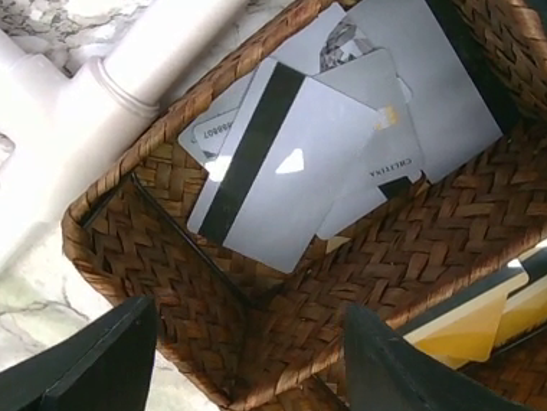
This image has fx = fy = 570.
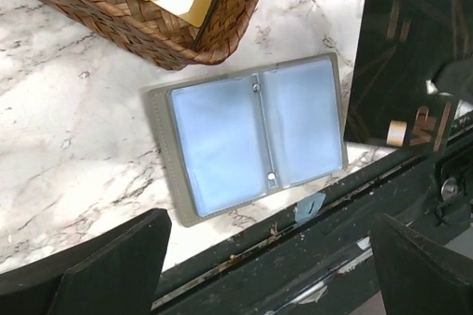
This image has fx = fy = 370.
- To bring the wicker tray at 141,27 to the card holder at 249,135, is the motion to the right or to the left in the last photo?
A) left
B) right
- B) right
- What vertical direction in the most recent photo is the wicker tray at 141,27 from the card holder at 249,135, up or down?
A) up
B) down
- A) up
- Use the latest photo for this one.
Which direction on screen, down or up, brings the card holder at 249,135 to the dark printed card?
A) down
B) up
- B) up
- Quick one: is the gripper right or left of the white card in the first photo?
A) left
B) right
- A) left
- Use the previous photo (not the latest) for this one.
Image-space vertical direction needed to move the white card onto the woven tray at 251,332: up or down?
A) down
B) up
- A) down
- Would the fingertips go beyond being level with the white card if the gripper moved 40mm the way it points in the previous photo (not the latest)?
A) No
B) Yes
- A) No
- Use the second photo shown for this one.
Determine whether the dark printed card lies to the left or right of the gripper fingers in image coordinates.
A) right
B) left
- A) right
